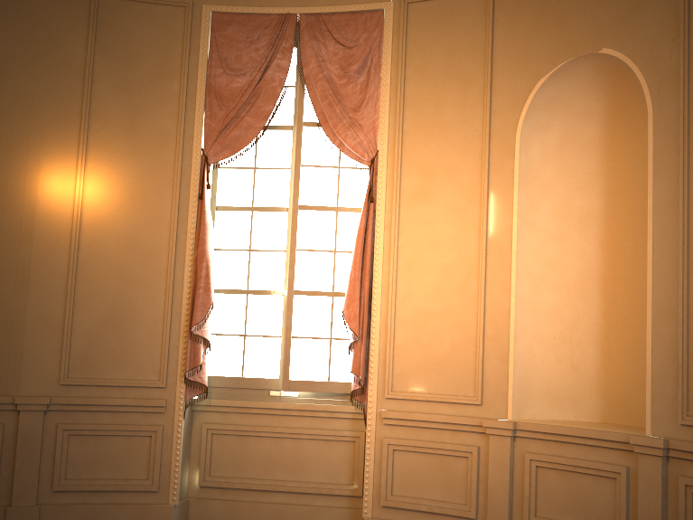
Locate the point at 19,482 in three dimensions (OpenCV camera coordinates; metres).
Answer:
(-2.15, 1.47, 5.47)

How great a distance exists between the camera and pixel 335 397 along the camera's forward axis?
5768mm

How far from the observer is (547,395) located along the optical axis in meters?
5.05

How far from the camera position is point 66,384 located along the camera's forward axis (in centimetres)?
565

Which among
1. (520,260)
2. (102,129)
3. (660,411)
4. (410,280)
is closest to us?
(660,411)

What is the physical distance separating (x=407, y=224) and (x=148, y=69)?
222 centimetres

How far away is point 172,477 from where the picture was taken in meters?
5.66

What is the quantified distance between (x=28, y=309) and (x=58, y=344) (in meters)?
0.30

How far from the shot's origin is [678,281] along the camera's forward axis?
4.15 meters

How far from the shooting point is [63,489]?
219 inches

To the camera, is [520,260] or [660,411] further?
[520,260]

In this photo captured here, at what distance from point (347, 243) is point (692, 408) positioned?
2706mm

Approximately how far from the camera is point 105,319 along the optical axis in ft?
18.8

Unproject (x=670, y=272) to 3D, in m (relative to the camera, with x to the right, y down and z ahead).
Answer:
(1.75, 0.07, 4.20)

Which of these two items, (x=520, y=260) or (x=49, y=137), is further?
(x=49, y=137)

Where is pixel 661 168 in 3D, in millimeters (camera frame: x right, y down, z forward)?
(1743, -506, 4318)

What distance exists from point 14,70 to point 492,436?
4.07 meters

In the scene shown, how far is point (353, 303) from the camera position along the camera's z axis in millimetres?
5484

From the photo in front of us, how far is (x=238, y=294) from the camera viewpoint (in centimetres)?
601

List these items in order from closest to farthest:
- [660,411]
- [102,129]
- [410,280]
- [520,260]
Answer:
[660,411], [520,260], [410,280], [102,129]

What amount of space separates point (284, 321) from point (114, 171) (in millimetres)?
1607

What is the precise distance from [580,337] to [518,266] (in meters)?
0.63

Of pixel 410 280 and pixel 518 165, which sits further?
pixel 410 280
